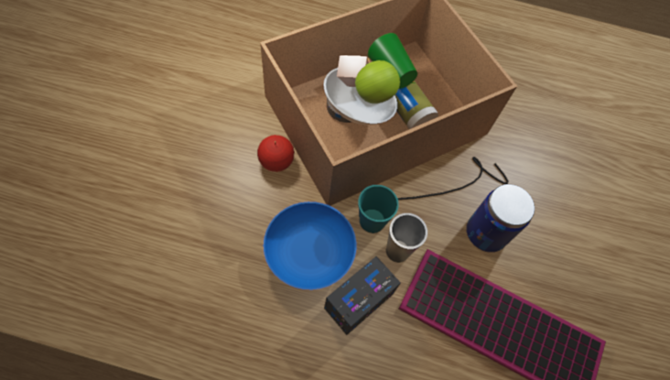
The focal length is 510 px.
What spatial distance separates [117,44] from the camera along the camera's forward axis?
3.792ft

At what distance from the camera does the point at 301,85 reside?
113.7 cm

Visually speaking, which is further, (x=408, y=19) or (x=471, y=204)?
(x=408, y=19)

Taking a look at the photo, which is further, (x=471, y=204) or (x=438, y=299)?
(x=471, y=204)

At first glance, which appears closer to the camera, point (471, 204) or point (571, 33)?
point (471, 204)

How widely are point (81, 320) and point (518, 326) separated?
0.773 metres

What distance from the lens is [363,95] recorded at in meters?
0.942

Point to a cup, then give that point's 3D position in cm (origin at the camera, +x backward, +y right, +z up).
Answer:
(406, 235), at (-96.0, 13.6, -8.7)

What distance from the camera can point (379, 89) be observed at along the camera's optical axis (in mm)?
922

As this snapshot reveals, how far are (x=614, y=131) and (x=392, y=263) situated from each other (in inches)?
24.33

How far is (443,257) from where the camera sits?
3.170 ft

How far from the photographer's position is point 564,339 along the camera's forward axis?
0.910 metres

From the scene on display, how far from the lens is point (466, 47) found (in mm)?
1049

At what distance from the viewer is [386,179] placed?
1042mm

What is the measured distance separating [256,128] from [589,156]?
0.731 meters

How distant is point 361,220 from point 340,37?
0.395m

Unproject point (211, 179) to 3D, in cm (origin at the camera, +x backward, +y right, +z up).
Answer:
(-102.2, -24.8, 2.2)

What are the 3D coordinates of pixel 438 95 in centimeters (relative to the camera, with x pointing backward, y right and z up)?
(-115.1, 23.7, 21.5)

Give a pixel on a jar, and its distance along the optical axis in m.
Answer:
[500, 218], 0.876 m
